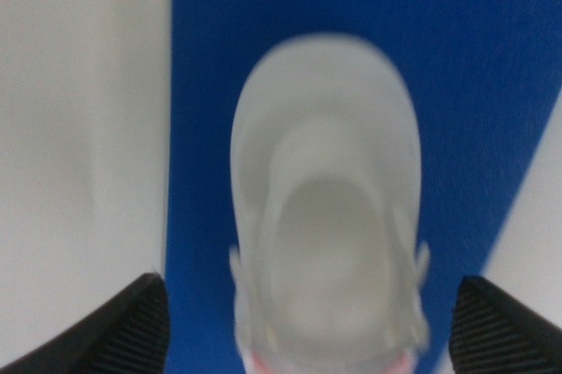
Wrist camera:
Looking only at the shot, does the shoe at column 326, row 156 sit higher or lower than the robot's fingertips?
Higher.
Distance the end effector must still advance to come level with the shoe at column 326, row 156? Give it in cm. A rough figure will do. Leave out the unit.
3
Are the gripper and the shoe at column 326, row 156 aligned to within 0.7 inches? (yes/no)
No.
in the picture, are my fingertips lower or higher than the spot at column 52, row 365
Higher.
